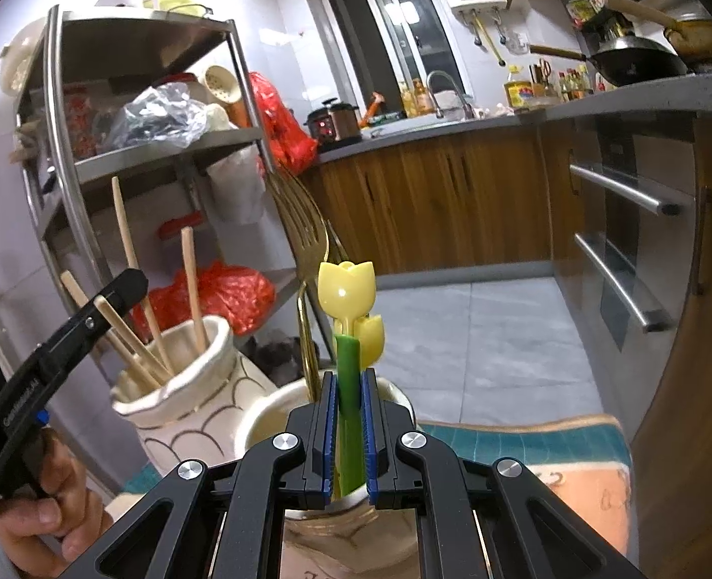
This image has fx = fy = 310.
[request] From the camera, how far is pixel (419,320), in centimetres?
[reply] 134.6 cm
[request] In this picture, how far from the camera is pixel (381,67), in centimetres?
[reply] 169.0 cm
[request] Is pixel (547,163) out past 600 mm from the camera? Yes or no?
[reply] Yes
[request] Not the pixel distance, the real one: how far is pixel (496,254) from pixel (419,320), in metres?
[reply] 0.499 m
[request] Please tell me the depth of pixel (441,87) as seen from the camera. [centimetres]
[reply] 161.9 cm
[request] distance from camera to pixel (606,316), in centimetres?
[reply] 63.1 cm
